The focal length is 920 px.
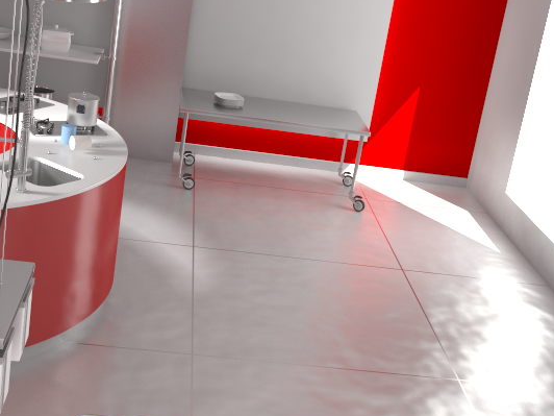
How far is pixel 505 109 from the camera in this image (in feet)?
26.2

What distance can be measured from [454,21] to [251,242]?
3.07 m

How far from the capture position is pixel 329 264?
6.51 m

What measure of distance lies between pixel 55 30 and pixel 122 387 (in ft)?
12.1

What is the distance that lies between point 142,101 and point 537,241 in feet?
11.4

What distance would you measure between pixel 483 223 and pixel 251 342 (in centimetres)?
330

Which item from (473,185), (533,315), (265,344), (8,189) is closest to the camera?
(8,189)

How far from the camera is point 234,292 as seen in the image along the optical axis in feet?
19.2

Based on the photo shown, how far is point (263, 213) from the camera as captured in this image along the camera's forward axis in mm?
7284

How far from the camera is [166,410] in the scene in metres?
4.49

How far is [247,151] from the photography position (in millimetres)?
8511

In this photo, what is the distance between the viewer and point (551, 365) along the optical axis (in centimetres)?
557

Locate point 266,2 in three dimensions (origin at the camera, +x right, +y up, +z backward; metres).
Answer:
(-0.09, 1.74, -7.77)

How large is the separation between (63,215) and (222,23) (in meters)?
3.67

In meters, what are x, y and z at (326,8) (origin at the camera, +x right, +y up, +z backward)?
(0.42, 1.70, -7.83)

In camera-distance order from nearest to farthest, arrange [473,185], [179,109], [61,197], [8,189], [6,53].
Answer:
1. [8,189]
2. [61,197]
3. [179,109]
4. [6,53]
5. [473,185]

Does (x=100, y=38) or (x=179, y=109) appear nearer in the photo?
(x=179, y=109)

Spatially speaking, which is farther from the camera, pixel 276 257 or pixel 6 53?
pixel 6 53

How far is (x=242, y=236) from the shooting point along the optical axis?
22.2ft

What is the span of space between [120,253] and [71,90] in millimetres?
2316

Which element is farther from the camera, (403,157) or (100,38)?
(403,157)

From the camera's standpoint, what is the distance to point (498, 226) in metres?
7.87

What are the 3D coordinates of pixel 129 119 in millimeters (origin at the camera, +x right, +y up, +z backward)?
(-1272, 766, -7957)
